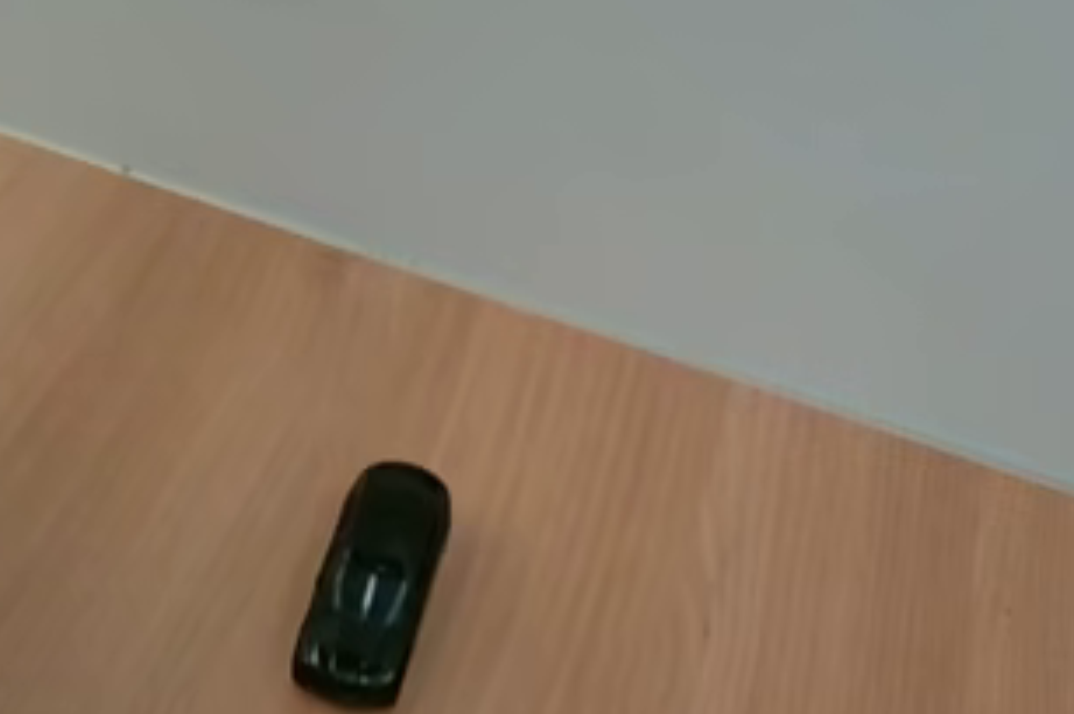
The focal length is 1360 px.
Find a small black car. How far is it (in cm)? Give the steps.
Location: (383, 558)
Endpoints: (337, 703), (408, 468)
Size in the image = sqrt((408 - 337)^2 + (703 - 468)^2) = 245 px
Actual size: about 6.5 cm
Depth = focal length * actual size / size in the image = 1360 * 6.5 / 245 = 36.1 cm
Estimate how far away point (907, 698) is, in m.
0.37
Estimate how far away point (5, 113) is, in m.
0.43
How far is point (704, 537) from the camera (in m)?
0.39
